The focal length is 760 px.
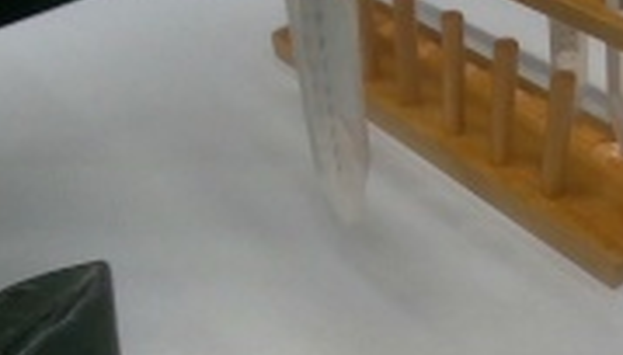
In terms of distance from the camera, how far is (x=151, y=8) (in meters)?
0.507

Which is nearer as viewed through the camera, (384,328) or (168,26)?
(384,328)

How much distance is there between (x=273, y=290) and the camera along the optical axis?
0.305m

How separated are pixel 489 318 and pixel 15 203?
8.89 inches

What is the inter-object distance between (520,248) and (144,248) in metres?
0.160

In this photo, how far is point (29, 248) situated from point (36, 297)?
279mm

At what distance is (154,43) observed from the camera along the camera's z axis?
0.472 meters

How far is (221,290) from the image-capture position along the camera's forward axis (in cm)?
30.9

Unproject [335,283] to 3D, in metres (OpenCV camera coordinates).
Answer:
(0.010, 0.043, 0.304)

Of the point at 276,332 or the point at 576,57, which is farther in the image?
the point at 576,57

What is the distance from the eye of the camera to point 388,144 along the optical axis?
369 millimetres

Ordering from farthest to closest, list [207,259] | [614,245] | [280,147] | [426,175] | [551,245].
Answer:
1. [280,147]
2. [426,175]
3. [207,259]
4. [551,245]
5. [614,245]

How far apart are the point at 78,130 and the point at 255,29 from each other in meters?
0.125

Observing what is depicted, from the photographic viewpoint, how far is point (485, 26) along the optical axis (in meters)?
0.444

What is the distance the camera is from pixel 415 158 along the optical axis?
35.9 centimetres

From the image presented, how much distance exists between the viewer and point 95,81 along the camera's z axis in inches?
17.51

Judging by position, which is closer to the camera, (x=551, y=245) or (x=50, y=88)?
(x=551, y=245)

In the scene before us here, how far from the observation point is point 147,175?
0.374 meters

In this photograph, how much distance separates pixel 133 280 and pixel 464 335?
0.454ft

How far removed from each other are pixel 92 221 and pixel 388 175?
135 mm

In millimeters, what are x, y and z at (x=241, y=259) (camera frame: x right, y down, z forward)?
(-28, 35, 322)

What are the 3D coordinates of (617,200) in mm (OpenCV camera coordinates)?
(125, 9, 298)

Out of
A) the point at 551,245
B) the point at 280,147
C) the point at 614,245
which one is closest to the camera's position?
the point at 614,245
